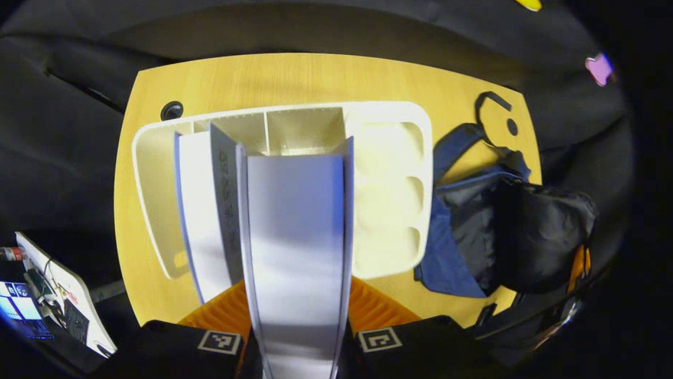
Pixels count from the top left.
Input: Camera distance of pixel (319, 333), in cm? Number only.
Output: 8.6
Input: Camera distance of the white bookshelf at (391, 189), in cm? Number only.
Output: 25.6
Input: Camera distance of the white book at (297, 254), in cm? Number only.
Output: 8.4
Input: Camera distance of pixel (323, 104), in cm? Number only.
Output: 21.8
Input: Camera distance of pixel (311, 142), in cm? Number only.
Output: 35.3
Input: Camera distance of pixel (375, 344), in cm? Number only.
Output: 6.3
